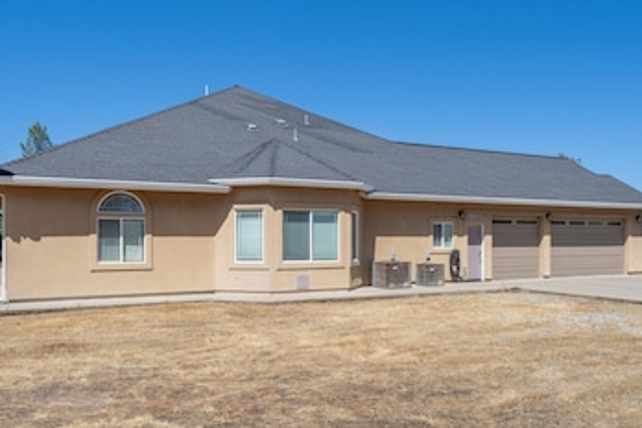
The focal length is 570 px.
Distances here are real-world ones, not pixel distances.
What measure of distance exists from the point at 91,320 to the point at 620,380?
9.10 metres

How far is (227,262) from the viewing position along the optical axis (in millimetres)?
14430

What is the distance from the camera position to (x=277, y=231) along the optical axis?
1402cm

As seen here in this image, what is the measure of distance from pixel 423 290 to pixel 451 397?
9717 millimetres

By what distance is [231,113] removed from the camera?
19.5 metres

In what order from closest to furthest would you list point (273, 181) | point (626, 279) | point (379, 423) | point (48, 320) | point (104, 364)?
1. point (379, 423)
2. point (104, 364)
3. point (48, 320)
4. point (273, 181)
5. point (626, 279)

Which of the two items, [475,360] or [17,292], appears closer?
[475,360]

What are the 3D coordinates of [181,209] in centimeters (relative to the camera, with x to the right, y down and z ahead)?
(-347, -9, 1438)

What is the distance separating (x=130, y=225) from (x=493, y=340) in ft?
30.0

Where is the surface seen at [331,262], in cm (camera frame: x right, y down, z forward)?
(27, 127, 1460)

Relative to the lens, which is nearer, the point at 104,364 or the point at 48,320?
the point at 104,364

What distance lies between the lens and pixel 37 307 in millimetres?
12249

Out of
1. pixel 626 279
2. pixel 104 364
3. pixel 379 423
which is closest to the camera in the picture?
pixel 379 423

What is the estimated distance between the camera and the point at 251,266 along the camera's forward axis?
14101 millimetres

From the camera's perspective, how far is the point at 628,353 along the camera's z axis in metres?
7.69

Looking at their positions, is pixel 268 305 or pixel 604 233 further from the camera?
pixel 604 233

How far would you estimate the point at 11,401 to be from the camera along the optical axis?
5715 mm

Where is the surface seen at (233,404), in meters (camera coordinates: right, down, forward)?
(-0.85, 1.87, 5.52)

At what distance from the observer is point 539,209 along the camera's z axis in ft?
63.6

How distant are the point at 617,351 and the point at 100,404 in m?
6.66

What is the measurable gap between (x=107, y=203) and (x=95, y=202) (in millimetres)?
290

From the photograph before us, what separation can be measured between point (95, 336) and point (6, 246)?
5.09m

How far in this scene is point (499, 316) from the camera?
437 inches
